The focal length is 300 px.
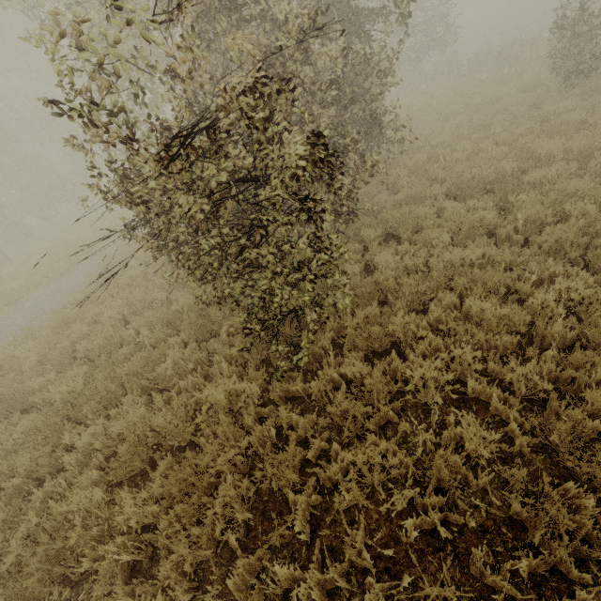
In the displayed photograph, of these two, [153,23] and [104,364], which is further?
[104,364]

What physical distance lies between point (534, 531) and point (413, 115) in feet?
55.3

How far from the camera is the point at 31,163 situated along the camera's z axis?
1730 centimetres

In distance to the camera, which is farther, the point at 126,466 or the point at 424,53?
the point at 424,53

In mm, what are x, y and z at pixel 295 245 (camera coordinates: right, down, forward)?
(-64, -676, 3697)

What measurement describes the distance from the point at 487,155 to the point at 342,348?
26.0 feet

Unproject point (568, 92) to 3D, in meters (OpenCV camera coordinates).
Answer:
(10.22, -7.93, 11.45)

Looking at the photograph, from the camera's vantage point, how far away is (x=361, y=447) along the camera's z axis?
12.0 feet

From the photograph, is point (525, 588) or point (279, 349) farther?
point (279, 349)

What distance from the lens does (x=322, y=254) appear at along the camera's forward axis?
3.51 m

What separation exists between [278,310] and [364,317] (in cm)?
171

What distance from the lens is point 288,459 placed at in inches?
143

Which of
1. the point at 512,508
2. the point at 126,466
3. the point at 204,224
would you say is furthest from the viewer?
the point at 126,466

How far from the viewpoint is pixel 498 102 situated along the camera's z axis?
39.5ft

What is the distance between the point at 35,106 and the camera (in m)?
16.0

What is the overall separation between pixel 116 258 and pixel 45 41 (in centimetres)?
1018

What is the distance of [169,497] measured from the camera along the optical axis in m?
3.65

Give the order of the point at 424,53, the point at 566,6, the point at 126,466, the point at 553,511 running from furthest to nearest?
the point at 424,53
the point at 566,6
the point at 126,466
the point at 553,511

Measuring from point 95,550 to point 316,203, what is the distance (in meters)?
4.61

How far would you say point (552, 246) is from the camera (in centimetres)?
485

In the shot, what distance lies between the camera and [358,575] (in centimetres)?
282

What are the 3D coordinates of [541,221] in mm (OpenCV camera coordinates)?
(4559, -1502, 5688)

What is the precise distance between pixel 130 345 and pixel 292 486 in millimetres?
4762
